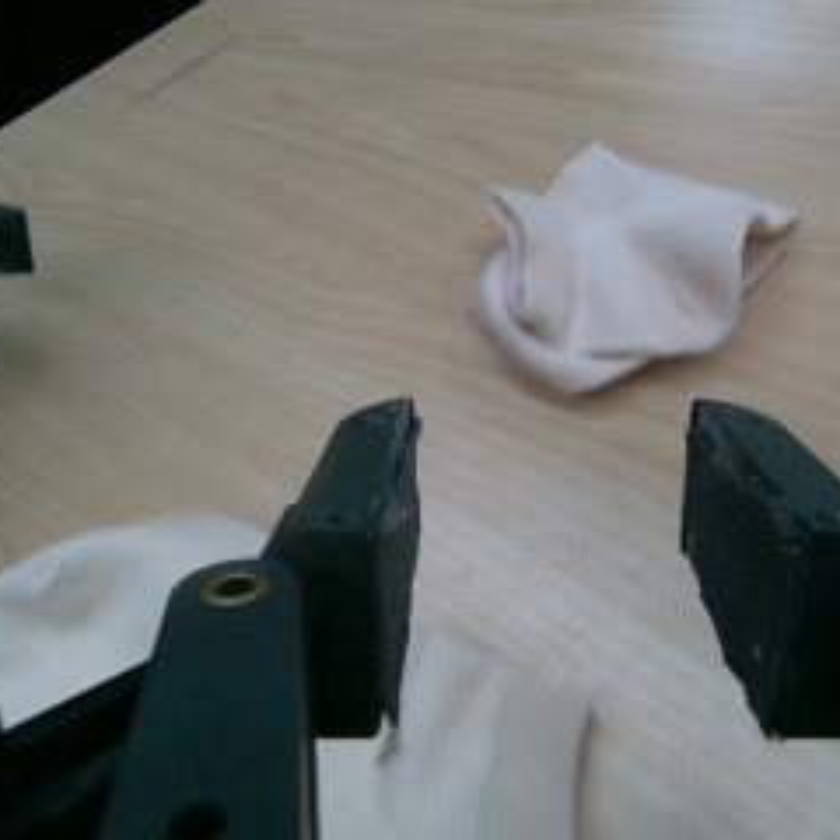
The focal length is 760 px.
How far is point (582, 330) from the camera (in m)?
0.217
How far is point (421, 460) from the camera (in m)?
0.216
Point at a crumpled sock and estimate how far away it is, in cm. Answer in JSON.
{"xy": [617, 278], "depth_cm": 22.4}
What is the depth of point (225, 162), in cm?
35.2
